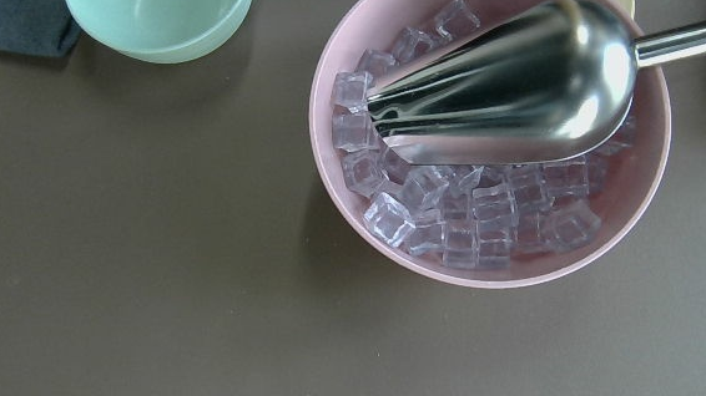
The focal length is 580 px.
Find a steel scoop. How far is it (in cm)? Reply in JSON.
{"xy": [538, 91], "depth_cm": 30.8}
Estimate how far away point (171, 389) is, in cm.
38.9
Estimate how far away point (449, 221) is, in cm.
34.7
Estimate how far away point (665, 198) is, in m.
0.400
